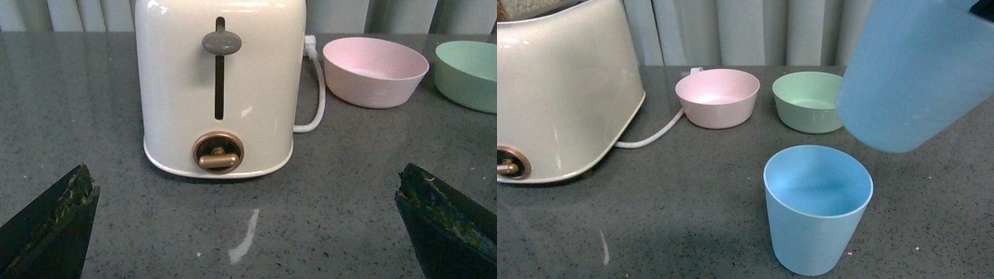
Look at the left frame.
From the tips of the fingers, how far forward along the approach axis is the toaster located at (222,67)? In centimeters, please. Round it. Don't use digits.
Answer:
fourteen centimetres
